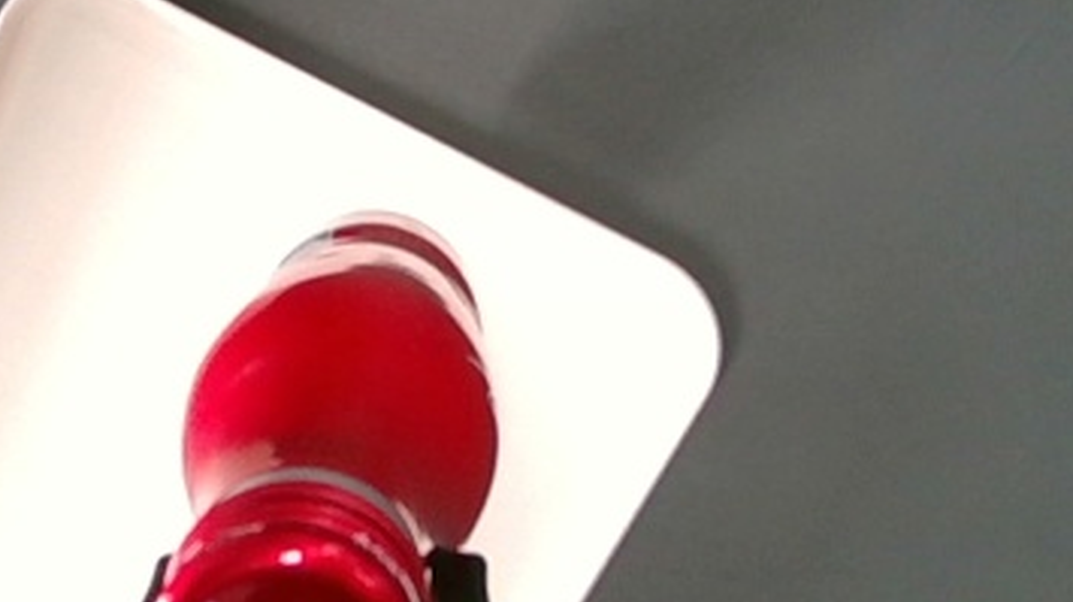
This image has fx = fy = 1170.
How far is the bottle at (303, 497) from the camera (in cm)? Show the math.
Actual size ≈ 4.2 cm
Edges: (187, 476), (469, 529)
Size in pixels = √((469 − 187)² + (529 − 476)²) = 287 px
Depth = focal length × actual size ÷ size in pixels = 1170 × 4.2 ÷ 287 = 17.1 cm
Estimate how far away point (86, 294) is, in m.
0.420
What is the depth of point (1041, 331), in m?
0.363
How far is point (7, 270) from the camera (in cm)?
42.4
